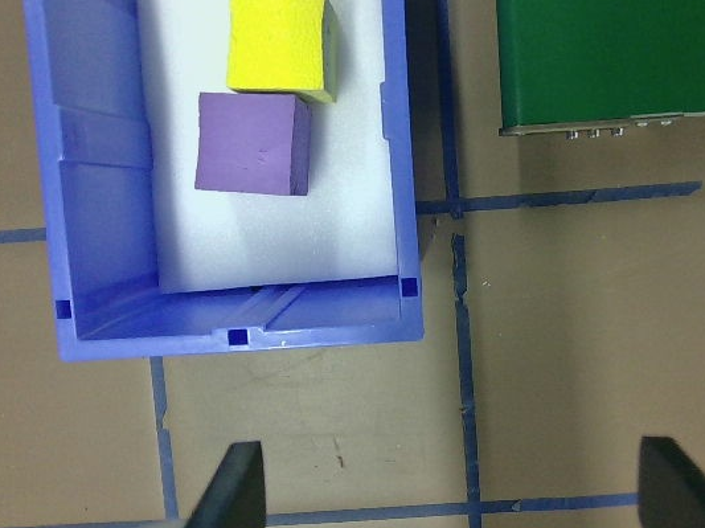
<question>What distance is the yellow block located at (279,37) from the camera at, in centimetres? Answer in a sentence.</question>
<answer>The yellow block located at (279,37) sits 36.5 cm from the camera.</answer>
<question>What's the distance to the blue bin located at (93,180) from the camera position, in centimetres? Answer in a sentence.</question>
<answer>Seen from the camera, the blue bin located at (93,180) lies at a depth of 36.6 cm.</answer>
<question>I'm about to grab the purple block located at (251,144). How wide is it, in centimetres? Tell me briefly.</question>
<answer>The purple block located at (251,144) is roughly 7.4 cm across.</answer>
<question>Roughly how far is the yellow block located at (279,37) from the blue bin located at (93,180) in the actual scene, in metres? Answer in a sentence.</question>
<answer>A string stretched from the yellow block located at (279,37) to the blue bin located at (93,180) would measure 0.141 m.</answer>
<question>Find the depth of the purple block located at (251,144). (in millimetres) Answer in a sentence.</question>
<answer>In camera coordinates, the purple block located at (251,144) has a depth of 370 mm.</answer>
